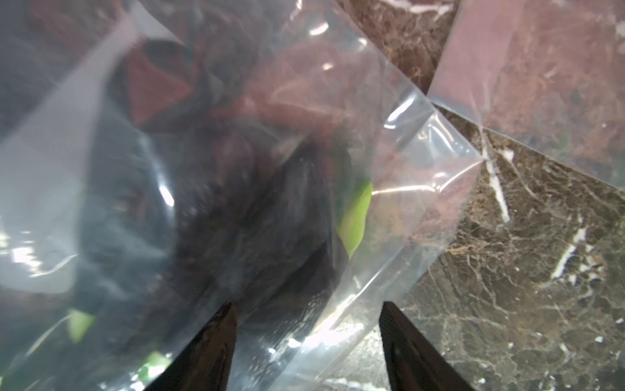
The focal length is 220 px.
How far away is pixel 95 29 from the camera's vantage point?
0.117 meters

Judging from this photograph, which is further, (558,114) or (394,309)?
(558,114)

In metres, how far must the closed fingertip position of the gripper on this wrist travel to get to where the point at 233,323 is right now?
0.032

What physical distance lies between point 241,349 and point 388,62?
18.7 centimetres

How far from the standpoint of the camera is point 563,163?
148mm

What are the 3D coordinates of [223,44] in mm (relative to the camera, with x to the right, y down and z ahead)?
(-47, -77, 123)

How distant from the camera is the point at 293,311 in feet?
0.451

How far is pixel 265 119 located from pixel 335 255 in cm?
8.9

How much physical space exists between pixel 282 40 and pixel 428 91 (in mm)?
93

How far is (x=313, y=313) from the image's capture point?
0.455 ft

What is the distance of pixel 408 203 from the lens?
0.140m

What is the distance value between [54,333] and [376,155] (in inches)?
8.23

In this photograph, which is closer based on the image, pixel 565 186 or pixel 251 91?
pixel 251 91

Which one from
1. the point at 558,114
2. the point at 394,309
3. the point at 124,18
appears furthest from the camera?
the point at 558,114

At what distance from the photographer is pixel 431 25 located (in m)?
0.133

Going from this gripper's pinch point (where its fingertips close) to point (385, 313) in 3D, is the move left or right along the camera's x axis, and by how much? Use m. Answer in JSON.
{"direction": "right", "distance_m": 0.032}

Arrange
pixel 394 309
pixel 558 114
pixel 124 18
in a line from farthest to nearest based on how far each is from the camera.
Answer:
pixel 558 114 → pixel 124 18 → pixel 394 309

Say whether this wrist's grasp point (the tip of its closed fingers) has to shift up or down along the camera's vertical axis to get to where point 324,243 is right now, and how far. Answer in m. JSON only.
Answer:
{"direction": "up", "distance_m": 0.019}

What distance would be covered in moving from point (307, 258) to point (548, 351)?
18.9 centimetres

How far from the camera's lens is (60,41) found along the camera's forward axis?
0.116 m

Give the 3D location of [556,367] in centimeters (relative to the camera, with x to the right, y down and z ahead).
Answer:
(18.2, 12.1, 15.9)

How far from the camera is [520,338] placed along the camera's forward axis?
0.155 meters

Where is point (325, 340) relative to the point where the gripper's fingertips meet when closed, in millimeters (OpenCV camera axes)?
(12, 41, 46)

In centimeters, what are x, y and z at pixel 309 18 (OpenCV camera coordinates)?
(0.1, -9.2, 12.6)

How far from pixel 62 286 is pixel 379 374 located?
19.8 centimetres

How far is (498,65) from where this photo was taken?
138mm

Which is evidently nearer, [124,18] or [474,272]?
[124,18]
